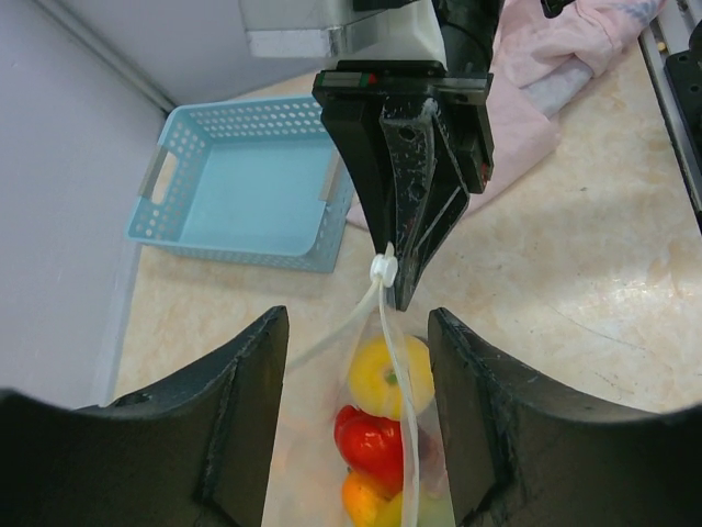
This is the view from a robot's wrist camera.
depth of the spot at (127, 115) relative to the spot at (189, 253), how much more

Approximately 15.1 cm.

